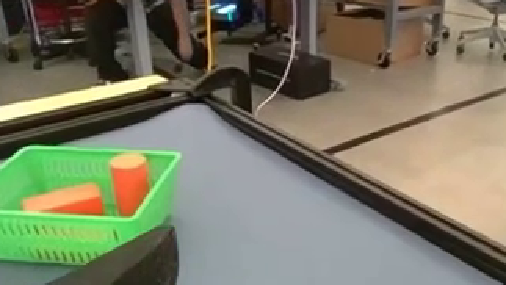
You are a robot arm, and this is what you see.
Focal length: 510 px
In which horizontal direction in the image should the gripper be moved to increase its clearance from the green tray seen at <18, 235>? Answer: Right
Is the end effector positioned to the left of the orange block seen at <77, 198>? Reply YES or NO. Answer: NO
Does moving the gripper forward 46 centimetres result in the fingertips stopping short of the orange block seen at <77, 198>? Reply YES or NO. Answer: NO
Would advancing the gripper 16 centimetres along its pointing direction carry the fingertips beyond the point level with the green tray seen at <18, 235>? Reply YES or NO. Answer: NO
